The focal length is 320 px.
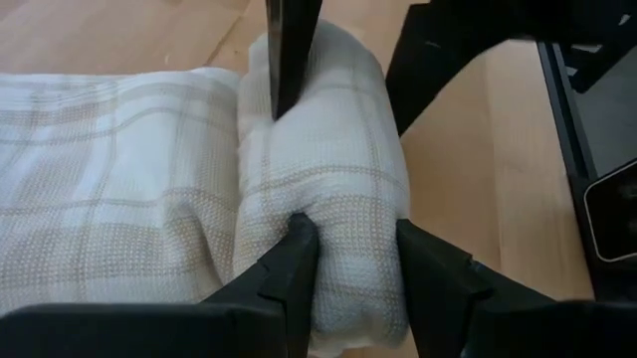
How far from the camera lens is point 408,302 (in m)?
0.089

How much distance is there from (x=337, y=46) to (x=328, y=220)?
0.091 meters

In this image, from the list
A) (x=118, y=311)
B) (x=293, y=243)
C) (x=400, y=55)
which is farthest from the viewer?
(x=400, y=55)

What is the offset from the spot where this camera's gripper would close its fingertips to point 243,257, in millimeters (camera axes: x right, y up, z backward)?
(-37, -6, -1)

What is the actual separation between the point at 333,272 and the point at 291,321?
27mm

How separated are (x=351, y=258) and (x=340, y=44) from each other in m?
0.105

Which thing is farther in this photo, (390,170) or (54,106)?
(54,106)

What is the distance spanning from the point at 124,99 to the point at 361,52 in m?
0.127

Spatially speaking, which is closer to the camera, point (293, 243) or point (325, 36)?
point (293, 243)

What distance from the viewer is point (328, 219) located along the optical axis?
9.9cm

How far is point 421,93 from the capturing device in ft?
0.478

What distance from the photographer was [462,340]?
6.1cm

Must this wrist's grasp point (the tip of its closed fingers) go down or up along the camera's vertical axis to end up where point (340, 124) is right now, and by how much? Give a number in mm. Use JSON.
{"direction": "up", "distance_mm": 41}

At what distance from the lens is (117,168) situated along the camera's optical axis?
154 mm

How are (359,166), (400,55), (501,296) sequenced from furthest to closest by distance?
(400,55) → (359,166) → (501,296)

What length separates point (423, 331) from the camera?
7.9 cm

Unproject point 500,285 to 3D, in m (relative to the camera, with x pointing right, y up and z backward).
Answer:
(0.035, -0.020, -0.062)

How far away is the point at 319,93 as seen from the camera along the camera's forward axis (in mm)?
134

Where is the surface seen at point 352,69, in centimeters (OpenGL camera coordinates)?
(1.4, 5.0, -14.2)

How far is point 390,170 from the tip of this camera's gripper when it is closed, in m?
0.028

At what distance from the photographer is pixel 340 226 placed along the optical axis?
0.097 meters

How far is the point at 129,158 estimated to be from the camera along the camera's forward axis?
0.513ft

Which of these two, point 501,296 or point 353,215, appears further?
point 353,215

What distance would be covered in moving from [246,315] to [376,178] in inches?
2.89

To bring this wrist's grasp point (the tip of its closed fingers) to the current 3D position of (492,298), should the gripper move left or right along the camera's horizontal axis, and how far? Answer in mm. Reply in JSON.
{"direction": "right", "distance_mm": 21}

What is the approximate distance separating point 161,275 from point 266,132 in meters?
0.072

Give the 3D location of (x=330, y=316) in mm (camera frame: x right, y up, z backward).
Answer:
(3, -38, -91)
